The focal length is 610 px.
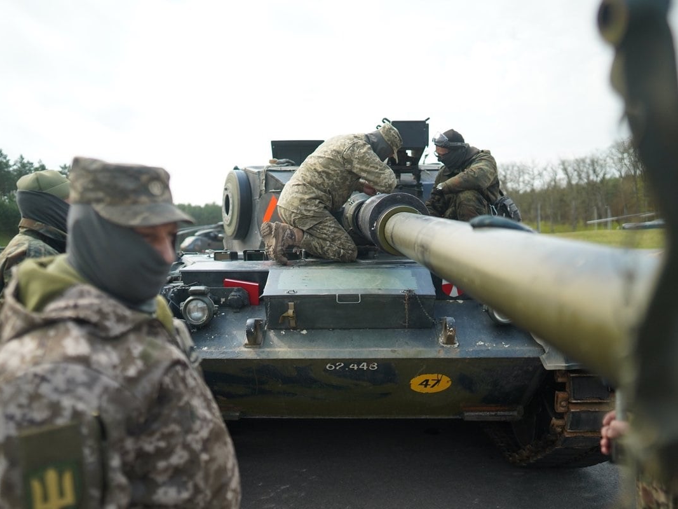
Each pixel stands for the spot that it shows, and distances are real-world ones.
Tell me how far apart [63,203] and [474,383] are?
2.70m

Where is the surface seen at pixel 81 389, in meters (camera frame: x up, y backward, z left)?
(-0.29, -1.30, 0.55)

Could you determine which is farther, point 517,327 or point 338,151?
point 338,151

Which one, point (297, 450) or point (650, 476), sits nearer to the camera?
point (650, 476)

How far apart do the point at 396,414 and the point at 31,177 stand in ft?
9.04

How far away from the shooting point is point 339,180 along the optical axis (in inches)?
184

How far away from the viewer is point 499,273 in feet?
4.42

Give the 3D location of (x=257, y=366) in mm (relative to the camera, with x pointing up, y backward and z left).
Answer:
(-691, -3773, 502)

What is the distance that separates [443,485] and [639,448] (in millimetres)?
3721

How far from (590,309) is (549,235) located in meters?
0.41

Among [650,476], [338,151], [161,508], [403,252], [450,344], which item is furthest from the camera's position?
[338,151]

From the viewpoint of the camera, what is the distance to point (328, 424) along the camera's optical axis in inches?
219

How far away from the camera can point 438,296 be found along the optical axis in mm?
4400

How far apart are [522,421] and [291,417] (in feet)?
5.88

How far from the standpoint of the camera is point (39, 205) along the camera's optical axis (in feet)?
11.0

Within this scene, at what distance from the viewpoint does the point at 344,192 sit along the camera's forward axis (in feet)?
15.6

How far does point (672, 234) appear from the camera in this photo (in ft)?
2.45

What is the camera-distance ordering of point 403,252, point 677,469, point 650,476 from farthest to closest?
point 403,252
point 650,476
point 677,469

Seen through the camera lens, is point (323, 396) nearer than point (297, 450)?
Yes

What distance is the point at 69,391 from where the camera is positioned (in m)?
1.29

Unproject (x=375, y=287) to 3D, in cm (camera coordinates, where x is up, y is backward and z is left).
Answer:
(-21, -395, -23)

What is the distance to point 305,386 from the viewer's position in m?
3.94

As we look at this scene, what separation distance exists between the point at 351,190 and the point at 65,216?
2.11m
